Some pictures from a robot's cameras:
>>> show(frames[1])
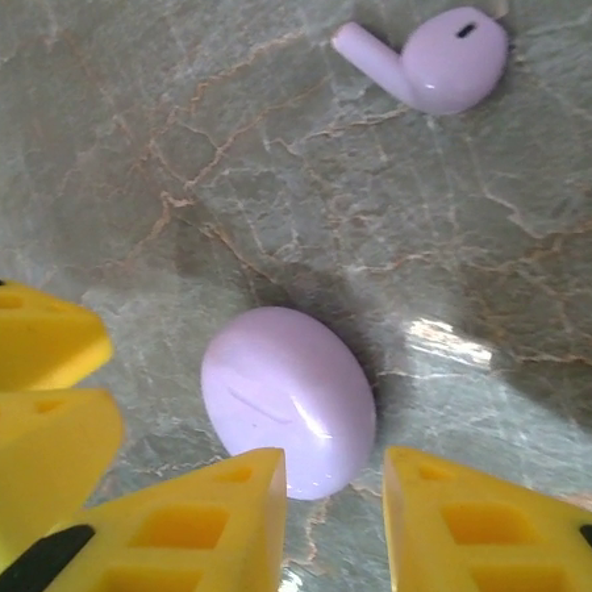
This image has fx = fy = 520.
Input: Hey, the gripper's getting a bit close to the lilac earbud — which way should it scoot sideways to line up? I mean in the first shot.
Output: right
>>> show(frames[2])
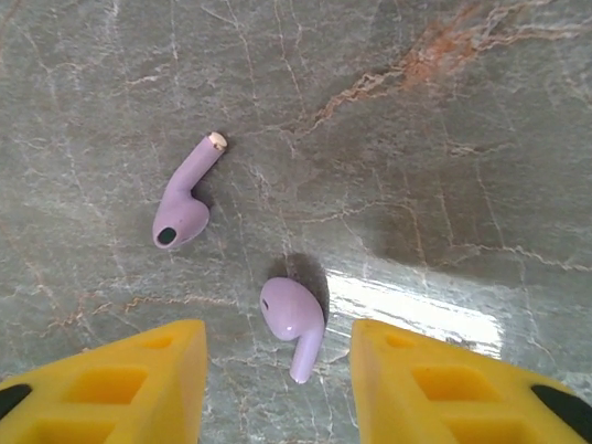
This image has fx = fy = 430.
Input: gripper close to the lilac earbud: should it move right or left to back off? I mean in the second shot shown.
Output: right
